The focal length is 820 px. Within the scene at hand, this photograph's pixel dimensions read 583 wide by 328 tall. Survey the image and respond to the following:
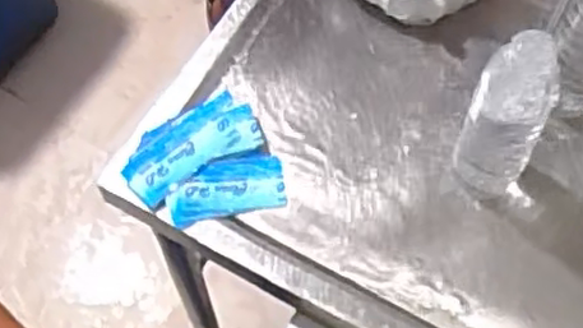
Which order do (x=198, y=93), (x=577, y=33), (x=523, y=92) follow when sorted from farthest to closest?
(x=198, y=93), (x=577, y=33), (x=523, y=92)

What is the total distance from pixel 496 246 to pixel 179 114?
1.030 ft

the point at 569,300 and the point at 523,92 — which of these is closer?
the point at 523,92

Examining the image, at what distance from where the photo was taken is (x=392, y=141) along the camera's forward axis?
784 mm

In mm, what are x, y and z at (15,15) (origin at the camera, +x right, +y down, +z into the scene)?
(-565, -305, 1682)

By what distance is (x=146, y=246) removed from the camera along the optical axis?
5.187 feet

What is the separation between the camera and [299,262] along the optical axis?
0.731m

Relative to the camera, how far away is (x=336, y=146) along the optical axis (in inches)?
30.71

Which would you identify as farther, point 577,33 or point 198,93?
point 198,93

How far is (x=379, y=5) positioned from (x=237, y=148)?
0.209 m

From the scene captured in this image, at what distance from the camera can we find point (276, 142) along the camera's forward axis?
77.4 centimetres

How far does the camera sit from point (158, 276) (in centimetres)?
156.8

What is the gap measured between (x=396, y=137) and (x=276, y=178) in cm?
12.3

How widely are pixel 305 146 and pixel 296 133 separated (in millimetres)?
16

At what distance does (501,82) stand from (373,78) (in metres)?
0.213

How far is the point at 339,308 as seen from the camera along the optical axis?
2.357 ft

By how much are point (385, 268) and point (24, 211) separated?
1.129 m

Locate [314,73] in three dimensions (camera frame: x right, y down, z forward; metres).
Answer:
(0.023, -0.091, 0.820)

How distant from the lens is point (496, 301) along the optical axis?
0.721 metres

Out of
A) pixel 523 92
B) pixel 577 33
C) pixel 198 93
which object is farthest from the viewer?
pixel 198 93

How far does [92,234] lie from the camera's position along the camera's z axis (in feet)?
5.358

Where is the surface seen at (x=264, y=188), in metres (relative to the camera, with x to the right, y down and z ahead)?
(-0.024, 0.021, 0.761)
